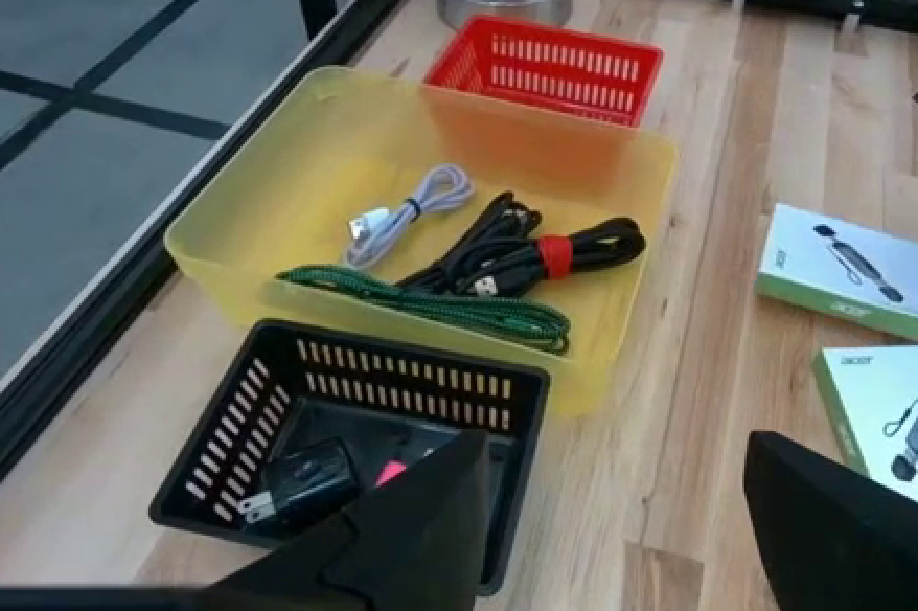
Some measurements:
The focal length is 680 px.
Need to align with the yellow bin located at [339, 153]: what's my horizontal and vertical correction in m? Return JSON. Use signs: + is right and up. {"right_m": -0.170, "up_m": 0.019}
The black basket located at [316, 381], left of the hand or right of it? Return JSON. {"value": "left"}
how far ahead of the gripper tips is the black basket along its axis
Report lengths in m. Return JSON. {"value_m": 0.239}
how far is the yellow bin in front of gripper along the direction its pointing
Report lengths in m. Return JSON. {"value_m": 0.406}
